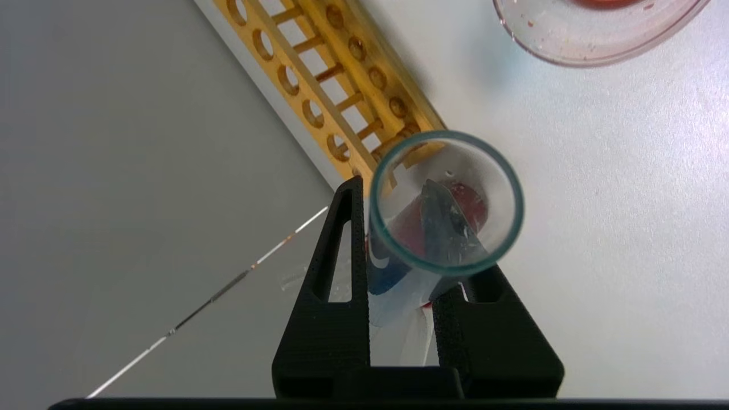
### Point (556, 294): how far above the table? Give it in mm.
0 mm

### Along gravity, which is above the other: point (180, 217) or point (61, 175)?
point (61, 175)

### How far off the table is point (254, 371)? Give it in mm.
210 mm

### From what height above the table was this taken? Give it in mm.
236 mm

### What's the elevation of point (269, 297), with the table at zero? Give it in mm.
149 mm

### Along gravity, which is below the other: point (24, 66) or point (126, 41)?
point (126, 41)

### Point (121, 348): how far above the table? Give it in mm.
286 mm

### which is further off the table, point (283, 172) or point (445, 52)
point (283, 172)

